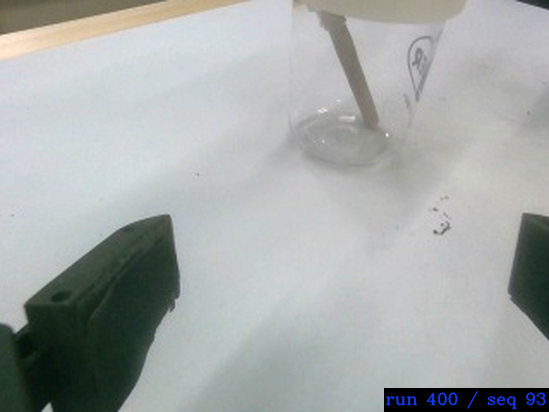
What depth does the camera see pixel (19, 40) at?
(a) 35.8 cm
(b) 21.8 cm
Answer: (a)
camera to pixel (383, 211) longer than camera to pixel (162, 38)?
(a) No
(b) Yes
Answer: (a)
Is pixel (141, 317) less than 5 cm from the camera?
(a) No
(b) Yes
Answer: (a)
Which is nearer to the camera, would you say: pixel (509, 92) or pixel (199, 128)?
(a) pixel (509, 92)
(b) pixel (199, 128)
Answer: (b)
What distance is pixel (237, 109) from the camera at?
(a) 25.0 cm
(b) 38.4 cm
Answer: (a)
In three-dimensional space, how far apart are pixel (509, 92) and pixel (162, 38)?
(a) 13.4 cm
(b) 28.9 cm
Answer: (b)
